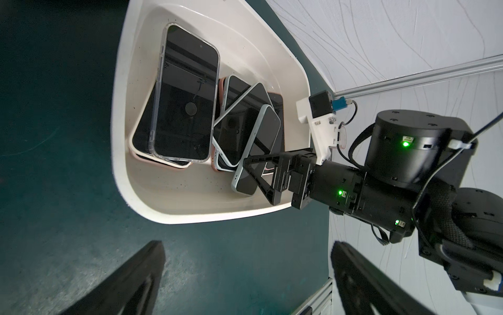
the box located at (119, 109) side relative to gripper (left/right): Left.
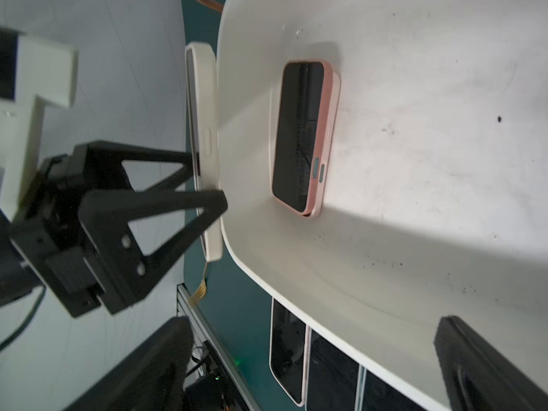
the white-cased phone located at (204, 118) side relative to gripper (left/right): Left.
